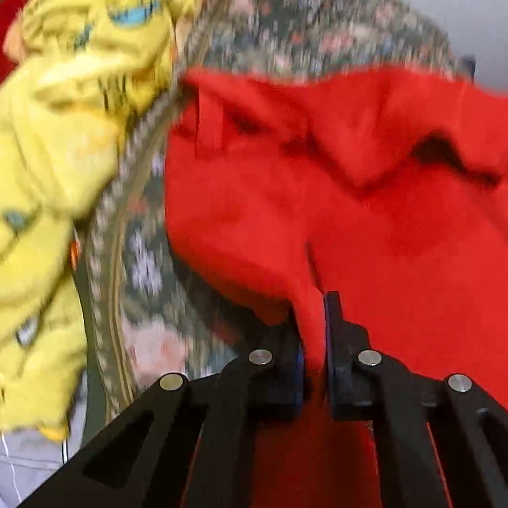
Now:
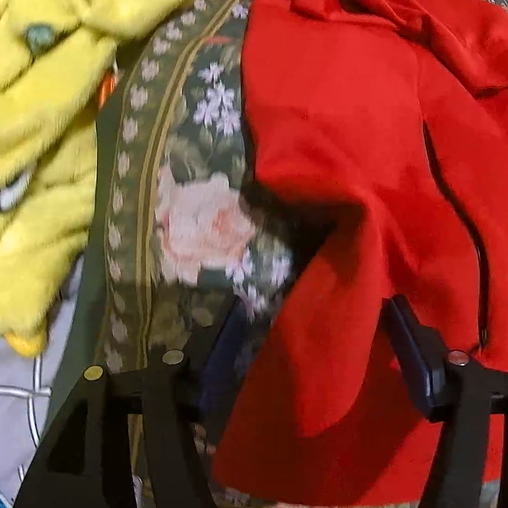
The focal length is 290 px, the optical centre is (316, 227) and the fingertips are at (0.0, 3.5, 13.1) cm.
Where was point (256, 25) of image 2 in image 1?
[170, 178]
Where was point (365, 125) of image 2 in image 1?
[255, 263]
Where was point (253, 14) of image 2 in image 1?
[168, 167]
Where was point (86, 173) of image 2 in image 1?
[75, 315]
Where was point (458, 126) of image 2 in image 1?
[342, 236]
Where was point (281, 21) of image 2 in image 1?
[188, 169]
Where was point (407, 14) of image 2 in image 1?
[293, 124]
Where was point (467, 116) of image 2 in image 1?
[354, 220]
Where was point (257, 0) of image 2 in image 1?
[169, 151]
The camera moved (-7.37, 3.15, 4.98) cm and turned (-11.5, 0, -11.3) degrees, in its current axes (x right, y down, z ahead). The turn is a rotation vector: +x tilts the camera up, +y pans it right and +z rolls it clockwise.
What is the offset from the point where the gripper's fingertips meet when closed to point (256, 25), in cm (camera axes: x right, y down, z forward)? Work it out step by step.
Same point in image 1: (170, 178)
Lens distortion: too large to triangulate
Depth by eye ≈ 15.7 cm
Right of the camera ≈ -4.1 cm
Down from the camera ≈ -13.6 cm
Offset = (right, down, depth) − fingertips = (-4.1, -13.6, 15.7) − (0.0, 3.5, 13.1) = (-4.1, -17.1, 2.6) cm
Between the fingers? no
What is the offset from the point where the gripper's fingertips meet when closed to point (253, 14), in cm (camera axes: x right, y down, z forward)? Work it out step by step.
Same point in image 1: (168, 167)
Lens distortion: too large to triangulate
Depth by eye ≈ 16.5 cm
Right of the camera ≈ -4.6 cm
Down from the camera ≈ -15.5 cm
Offset = (right, down, depth) − fingertips = (-4.6, -15.5, 16.5) − (0.0, 3.5, 13.1) = (-4.6, -19.0, 3.4) cm
Between the fingers? no
